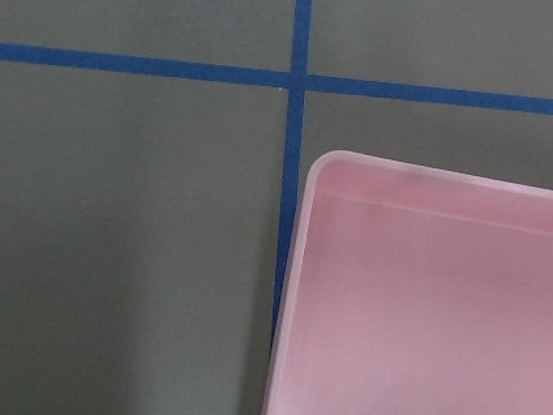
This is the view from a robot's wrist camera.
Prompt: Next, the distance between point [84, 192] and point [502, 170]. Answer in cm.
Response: 26.0 centimeters

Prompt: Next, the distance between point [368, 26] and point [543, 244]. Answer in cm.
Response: 18.0 centimeters

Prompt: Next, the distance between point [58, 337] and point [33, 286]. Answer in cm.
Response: 3.3 centimeters

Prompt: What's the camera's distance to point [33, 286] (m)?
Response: 0.356 meters

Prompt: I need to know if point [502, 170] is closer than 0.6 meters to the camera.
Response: yes

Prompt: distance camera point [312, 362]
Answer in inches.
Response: 14.4 inches

